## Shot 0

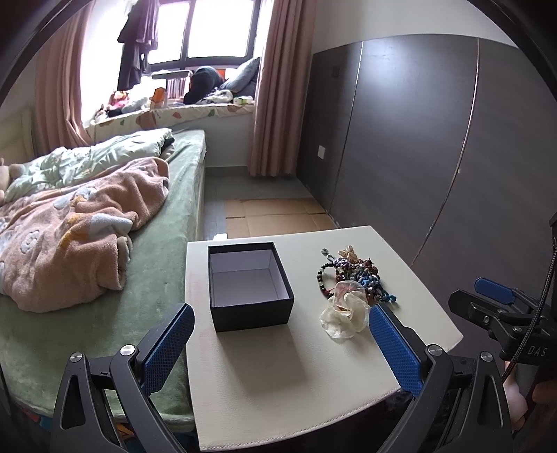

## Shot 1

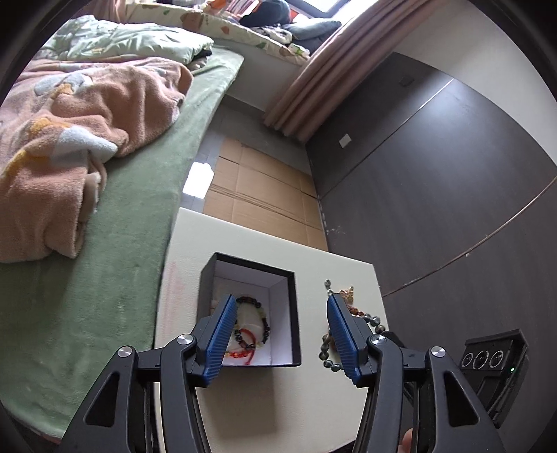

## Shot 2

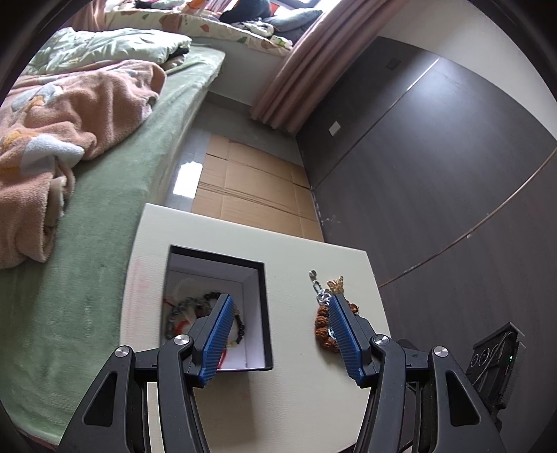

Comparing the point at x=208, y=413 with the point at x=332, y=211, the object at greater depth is the point at x=332, y=211.
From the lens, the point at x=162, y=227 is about 24.9 cm away.
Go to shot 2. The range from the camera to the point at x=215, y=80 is 119.9 cm.
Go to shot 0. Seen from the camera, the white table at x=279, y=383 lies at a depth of 21.8 cm.
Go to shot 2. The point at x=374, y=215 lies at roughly 87.7 cm from the camera.
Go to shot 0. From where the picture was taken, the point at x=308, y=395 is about 20.7 cm away.
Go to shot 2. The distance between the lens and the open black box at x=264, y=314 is 20.9 cm.
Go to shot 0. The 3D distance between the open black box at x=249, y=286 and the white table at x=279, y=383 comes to 16.2 cm.
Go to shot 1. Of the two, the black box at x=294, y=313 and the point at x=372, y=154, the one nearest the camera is the black box at x=294, y=313.
